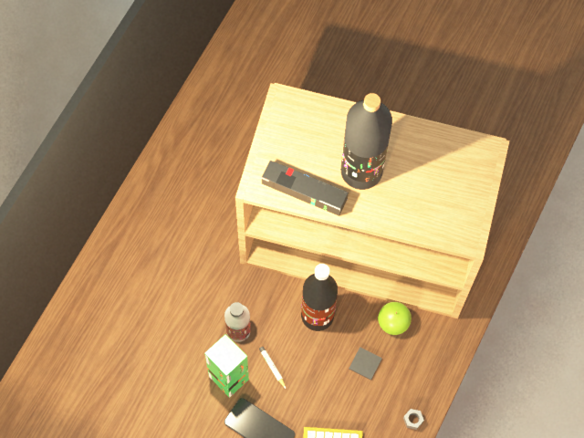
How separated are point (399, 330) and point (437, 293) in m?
0.142

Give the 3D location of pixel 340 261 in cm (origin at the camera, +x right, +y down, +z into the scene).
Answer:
(11.4, 9.9, 295.3)

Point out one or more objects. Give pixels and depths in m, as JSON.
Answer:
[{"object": "tile", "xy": [365, 363], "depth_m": 2.870}]

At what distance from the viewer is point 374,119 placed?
2.369 m

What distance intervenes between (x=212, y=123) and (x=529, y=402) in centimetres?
139.1

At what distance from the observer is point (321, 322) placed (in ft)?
9.336

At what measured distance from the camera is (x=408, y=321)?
9.382 ft

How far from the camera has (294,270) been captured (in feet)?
9.655

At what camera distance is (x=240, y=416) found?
2.818 meters

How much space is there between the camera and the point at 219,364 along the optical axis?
2678mm

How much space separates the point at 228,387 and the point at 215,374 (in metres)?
0.039

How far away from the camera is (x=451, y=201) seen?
2.608 meters

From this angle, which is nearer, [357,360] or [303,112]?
[303,112]

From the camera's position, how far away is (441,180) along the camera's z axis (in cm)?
262.6

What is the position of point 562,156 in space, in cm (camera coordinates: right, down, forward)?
(65.7, -15.2, 308.0)

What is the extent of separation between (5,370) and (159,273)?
1.345ft

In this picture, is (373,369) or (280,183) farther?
(373,369)

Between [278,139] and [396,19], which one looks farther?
[396,19]
